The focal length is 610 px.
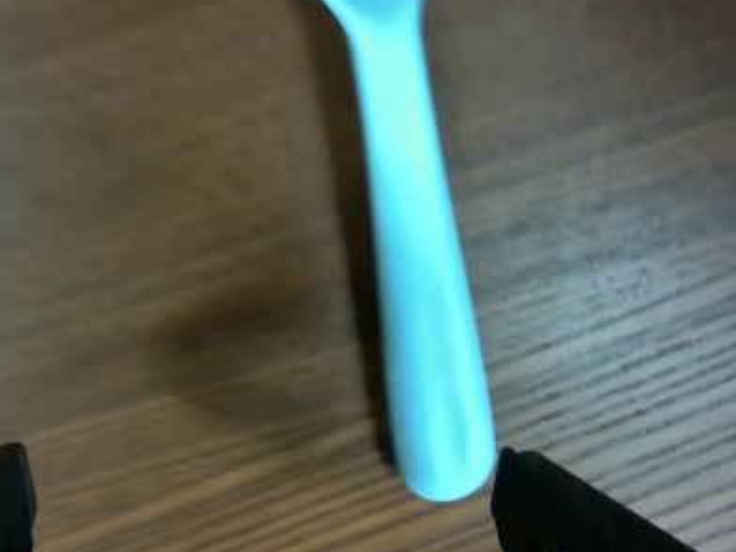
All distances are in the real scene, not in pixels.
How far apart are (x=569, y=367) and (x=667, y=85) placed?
65 mm

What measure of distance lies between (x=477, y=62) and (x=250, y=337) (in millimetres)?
72

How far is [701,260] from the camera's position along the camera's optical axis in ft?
0.492

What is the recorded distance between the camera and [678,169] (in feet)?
0.463

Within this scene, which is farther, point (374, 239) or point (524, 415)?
point (524, 415)

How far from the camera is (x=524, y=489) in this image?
9.1 centimetres

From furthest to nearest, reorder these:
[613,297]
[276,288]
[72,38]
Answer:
[613,297]
[276,288]
[72,38]

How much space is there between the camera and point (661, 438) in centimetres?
16.4

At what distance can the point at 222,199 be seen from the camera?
11.7cm

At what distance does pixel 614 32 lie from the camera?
0.127 m

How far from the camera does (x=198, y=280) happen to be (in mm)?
121

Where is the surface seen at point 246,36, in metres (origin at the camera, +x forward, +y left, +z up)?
(0.109, 0.022, 0.044)

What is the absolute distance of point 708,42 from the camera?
134mm

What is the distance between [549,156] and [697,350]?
6.4cm

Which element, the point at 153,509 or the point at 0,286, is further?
the point at 153,509

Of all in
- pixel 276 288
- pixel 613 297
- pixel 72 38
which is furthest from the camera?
pixel 613 297

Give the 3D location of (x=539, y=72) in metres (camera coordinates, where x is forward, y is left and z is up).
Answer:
(0.126, -0.034, 0.041)

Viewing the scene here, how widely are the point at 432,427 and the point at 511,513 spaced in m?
0.042

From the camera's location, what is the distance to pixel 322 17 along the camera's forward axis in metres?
0.111

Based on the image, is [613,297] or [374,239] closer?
[374,239]

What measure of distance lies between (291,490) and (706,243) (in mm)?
110

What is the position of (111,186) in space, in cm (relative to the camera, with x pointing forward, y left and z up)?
(11.0, 4.9, 1.7)

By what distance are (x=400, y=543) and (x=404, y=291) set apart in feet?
0.224
